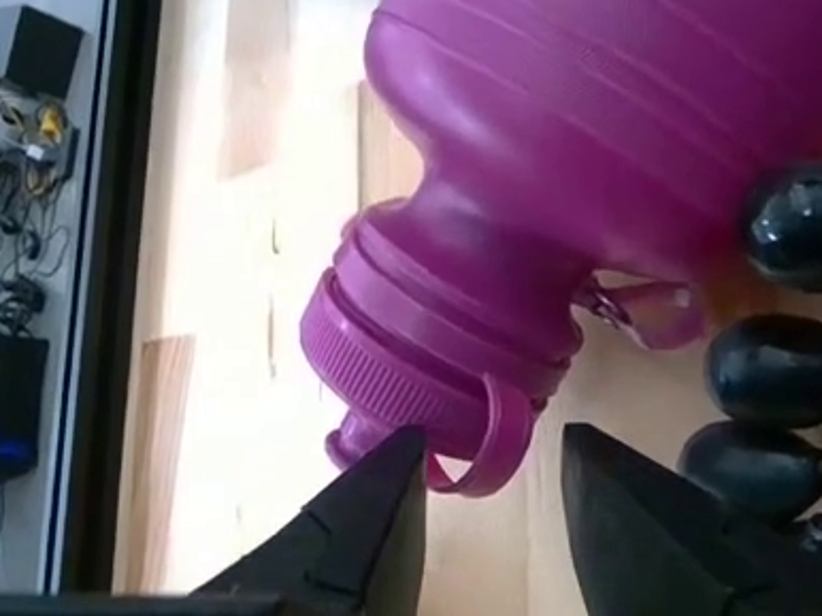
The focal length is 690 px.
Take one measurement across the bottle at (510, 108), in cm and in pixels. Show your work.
Actual size ~ 6.4 cm
Edge pixels: (373, 16), (739, 261)
Size in pixels = sqrt((739 - 373)**2 + (261 - 16)**2) = 440 px
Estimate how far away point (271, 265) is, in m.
0.23
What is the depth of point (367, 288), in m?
0.10
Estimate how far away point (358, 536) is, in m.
0.07
